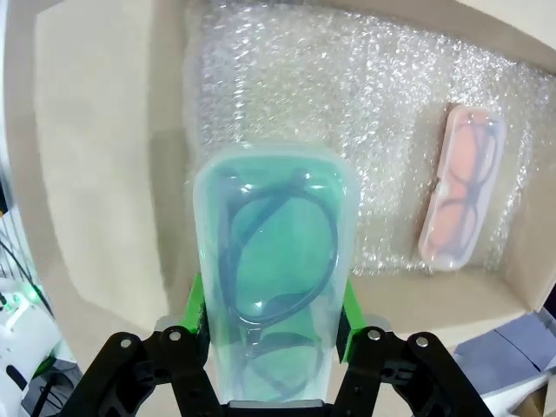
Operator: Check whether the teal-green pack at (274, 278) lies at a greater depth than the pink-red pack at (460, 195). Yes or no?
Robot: No
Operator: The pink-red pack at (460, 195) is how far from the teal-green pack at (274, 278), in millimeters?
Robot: 227
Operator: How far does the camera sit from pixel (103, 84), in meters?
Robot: 0.150
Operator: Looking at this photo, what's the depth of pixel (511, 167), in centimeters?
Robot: 27.3
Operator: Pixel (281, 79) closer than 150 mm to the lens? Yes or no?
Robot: No
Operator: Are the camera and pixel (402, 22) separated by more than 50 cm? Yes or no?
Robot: No
